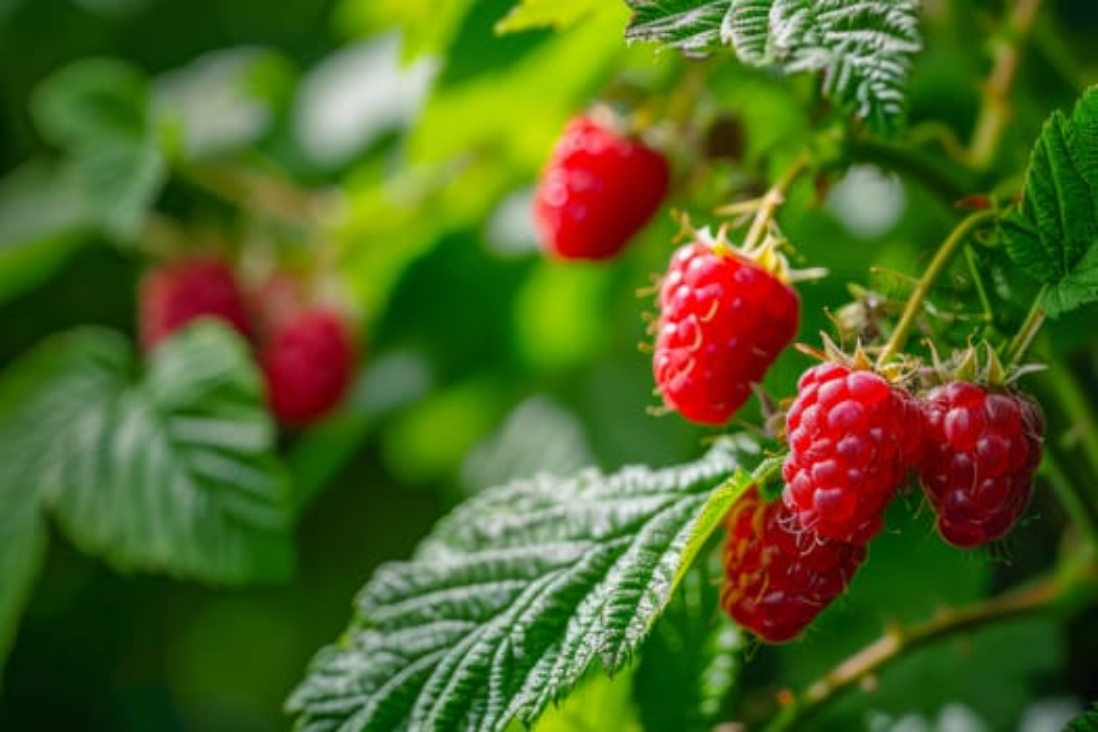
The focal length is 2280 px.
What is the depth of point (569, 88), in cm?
46.2
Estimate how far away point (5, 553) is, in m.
0.47
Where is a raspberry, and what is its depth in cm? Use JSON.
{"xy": [718, 331], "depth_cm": 30.9}
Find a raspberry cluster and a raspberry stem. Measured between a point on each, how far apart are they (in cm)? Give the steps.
Raspberry cluster: pixel (864, 479), depth ~ 28.1 cm
Raspberry stem: pixel (931, 281), depth ~ 29.8 cm
Offset across the image ~ 2.8 cm
Depth offset = 29.8 - 28.1 = 1.7 cm
Distance = sqrt(offset across the image**2 + depth offset**2) = sqrt(2.8**2 + 1.7**2) = 3.3 cm
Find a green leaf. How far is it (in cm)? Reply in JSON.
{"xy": [105, 139], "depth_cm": 52.4}
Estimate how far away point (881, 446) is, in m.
0.28
